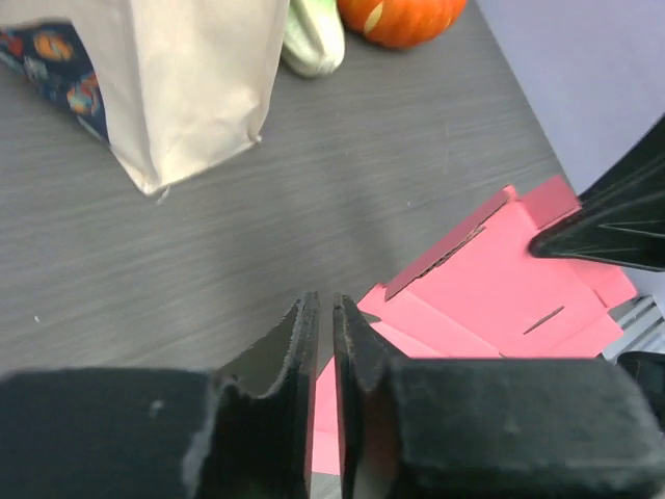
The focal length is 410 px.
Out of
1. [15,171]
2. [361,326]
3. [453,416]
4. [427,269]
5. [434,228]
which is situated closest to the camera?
[453,416]

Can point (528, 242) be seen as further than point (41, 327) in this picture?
No

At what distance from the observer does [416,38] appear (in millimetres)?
587

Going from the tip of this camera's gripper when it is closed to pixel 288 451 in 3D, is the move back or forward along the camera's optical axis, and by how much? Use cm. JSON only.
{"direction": "back", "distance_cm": 8.8}

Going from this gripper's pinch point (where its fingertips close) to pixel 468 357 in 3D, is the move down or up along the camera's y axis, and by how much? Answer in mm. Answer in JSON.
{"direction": "down", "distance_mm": 56}

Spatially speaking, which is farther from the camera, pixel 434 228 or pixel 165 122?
pixel 434 228

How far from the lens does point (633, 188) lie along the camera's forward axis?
0.679 feet

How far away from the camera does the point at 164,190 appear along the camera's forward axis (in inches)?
16.51

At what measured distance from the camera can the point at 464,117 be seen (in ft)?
2.132

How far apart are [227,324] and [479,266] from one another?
265 millimetres

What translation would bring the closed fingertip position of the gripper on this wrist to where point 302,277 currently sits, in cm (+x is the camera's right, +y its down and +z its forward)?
(-3.1, 1.0, 30.6)

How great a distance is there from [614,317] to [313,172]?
0.546 m

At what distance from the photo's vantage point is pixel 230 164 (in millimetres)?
458

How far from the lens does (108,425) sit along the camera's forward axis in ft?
0.103

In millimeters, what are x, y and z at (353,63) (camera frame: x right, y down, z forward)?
(29, -269, 582)

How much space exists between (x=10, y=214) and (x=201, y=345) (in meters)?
0.203

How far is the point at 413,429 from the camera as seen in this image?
3.1cm

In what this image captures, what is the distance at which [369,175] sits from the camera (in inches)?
21.09

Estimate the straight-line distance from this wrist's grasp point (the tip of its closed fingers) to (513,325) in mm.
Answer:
184

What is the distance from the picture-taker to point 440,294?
0.798 ft

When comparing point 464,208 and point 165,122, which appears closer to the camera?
point 165,122

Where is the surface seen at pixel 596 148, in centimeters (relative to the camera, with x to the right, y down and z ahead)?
(46.5, -18.3, 71.3)

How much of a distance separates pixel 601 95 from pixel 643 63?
0.069m

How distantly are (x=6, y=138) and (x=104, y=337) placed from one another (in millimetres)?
206

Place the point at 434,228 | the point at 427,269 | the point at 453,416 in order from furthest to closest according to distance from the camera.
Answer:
the point at 434,228 > the point at 427,269 > the point at 453,416

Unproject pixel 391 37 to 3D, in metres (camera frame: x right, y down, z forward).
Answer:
(0.082, -0.305, 0.578)

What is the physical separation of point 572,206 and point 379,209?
0.317 m
